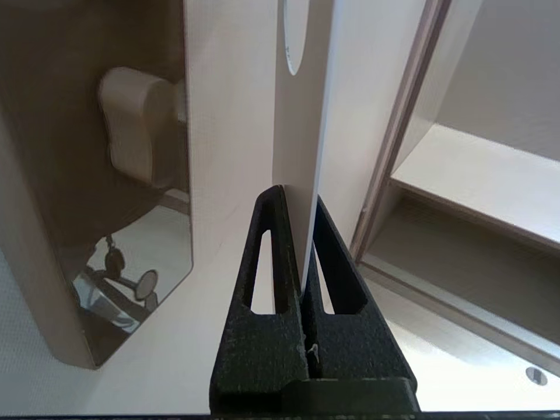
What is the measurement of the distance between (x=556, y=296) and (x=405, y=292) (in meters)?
0.452

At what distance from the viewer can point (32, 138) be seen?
0.110 meters

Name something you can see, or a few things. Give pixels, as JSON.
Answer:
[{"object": "thin card", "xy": [308, 146]}]

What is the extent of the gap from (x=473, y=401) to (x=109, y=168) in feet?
3.755

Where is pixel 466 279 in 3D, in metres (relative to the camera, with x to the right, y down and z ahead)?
(0.594, 0.222, 1.250)

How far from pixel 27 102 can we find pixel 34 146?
1.4 centimetres

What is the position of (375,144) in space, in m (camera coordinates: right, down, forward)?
(0.225, -0.154, 0.917)

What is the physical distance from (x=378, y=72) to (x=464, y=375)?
0.847 meters

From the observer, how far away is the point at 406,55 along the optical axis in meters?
0.837

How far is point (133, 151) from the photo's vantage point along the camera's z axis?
123 mm

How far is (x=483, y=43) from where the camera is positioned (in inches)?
45.54

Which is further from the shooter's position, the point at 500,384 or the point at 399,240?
the point at 399,240

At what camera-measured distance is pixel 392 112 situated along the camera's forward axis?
943 millimetres

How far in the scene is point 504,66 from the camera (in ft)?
3.777

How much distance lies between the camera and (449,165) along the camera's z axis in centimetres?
116.1

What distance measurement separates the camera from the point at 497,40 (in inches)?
44.62

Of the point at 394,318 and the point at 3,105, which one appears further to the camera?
the point at 394,318

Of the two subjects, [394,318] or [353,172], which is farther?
[394,318]
